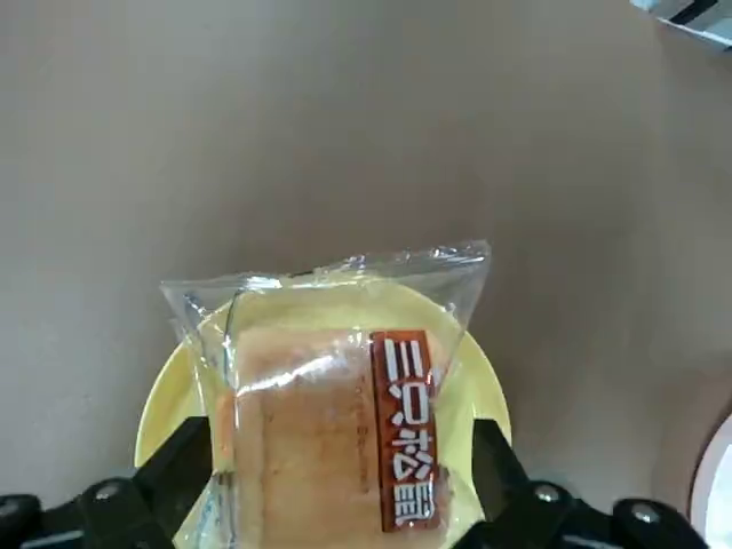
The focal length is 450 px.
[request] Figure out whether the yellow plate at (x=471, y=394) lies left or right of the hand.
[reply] To reach the yellow plate at (x=471, y=394), the hand has to go right.
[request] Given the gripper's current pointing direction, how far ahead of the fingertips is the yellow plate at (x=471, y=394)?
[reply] Depth-wise, along the approach, the yellow plate at (x=471, y=394) lies in front of the fingers by 7.9 centimetres.
